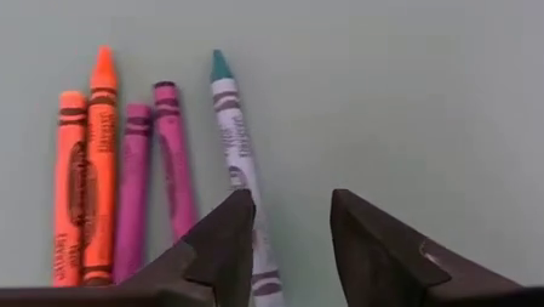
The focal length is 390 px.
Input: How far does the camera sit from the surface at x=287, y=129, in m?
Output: around 0.140 meters
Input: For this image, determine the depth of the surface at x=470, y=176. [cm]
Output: around 13.5 centimeters
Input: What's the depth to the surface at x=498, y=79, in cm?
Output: around 14.3 centimeters
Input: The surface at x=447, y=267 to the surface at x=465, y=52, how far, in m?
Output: around 0.106 meters
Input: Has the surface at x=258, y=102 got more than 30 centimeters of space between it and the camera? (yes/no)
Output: no
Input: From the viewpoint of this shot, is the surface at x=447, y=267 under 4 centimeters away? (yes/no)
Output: no
